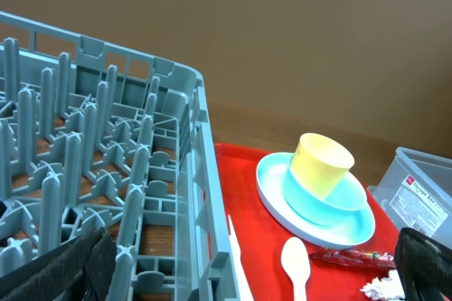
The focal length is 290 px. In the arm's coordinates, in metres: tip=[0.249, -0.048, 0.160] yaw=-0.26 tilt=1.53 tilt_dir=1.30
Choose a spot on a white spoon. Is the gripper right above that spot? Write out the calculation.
White spoon: pixel (294, 254)
Where the gripper would land: below the picture
Gap right in the picture ≈ 0.108 m
Gap up in the picture ≈ 0.152 m
Picture right, in the arm's axes = (cos(yaw), sin(yaw)) = (cos(-0.26), sin(-0.26)) = (0.966, -0.257)
Picture up, in the arm's axes = (-sin(yaw), cos(yaw)) = (0.257, 0.966)
Move = gap right * picture right + gap up * picture up = 0.108 * (0.966, -0.257) + 0.152 * (0.257, 0.966) = (0.143, 0.119) m
New position = tip + move = (0.249, -0.048) + (0.143, 0.119) = (0.392, 0.071) m
Length of the move = sqrt(0.143^2 + 0.119^2) = 0.186 m
Lined up (within 0.02 m)? 0.186 >= 0.02, so no
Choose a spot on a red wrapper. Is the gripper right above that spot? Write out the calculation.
Red wrapper: pixel (348, 257)
Where the gripper would land: below the picture
Gap right in the picture ≈ 0.180 m
Gap up in the picture ≈ 0.170 m
Picture right, in the arm's axes = (cos(yaw), sin(yaw)) = (cos(-0.26), sin(-0.26)) = (0.966, -0.257)
Picture up, in the arm's axes = (-sin(yaw), cos(yaw)) = (0.257, 0.966)
Move = gap right * picture right + gap up * picture up = 0.180 * (0.966, -0.257) + 0.170 * (0.257, 0.966) = (0.218, 0.118) m
New position = tip + move = (0.249, -0.048) + (0.218, 0.118) = (0.467, 0.070) m
Length of the move = sqrt(0.218^2 + 0.118^2) = 0.248 m
Lined up (within 0.02 m)? 0.248 >= 0.02, so no
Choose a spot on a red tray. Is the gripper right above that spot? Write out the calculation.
Red tray: pixel (336, 282)
Where the gripper would land: below the picture
Gap right in the picture ≈ 0.163 m
Gap up in the picture ≈ 0.139 m
Picture right, in the arm's axes = (cos(yaw), sin(yaw)) = (cos(-0.26), sin(-0.26)) = (0.966, -0.257)
Picture up, in the arm's axes = (-sin(yaw), cos(yaw)) = (0.257, 0.966)
Move = gap right * picture right + gap up * picture up = 0.163 * (0.966, -0.257) + 0.139 * (0.257, 0.966) = (0.193, 0.092) m
New position = tip + move = (0.249, -0.048) + (0.193, 0.092) = (0.442, 0.044) m
Length of the move = sqrt(0.193^2 + 0.092^2) = 0.214 m
Lined up (within 0.02 m)? 0.214 >= 0.02, so no
